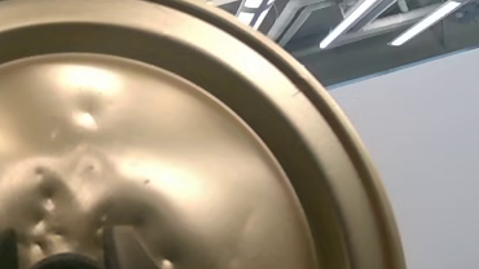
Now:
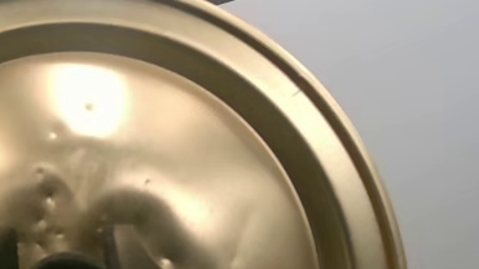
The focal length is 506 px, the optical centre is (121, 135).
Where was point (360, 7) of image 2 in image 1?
[386, 115]
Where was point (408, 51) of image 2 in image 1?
[437, 158]
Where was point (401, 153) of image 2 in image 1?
[440, 262]
